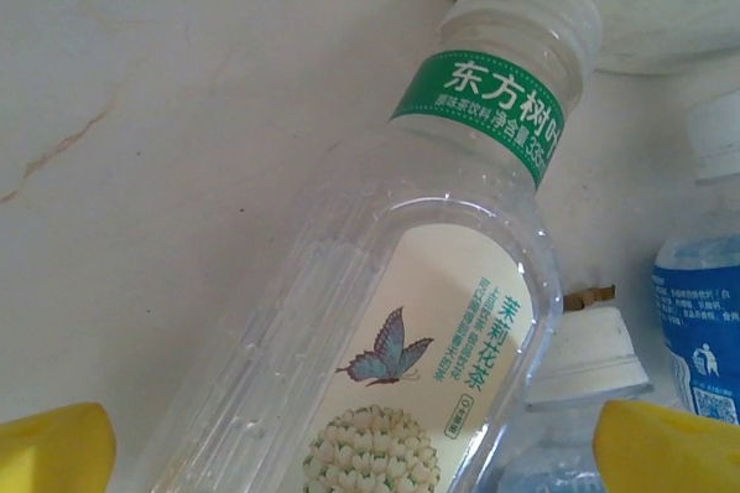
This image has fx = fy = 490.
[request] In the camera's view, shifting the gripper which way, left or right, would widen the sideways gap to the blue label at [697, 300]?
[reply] left
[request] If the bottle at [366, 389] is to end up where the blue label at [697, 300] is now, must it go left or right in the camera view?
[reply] right
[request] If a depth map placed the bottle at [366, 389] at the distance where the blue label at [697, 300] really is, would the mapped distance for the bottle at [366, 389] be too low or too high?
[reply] too high
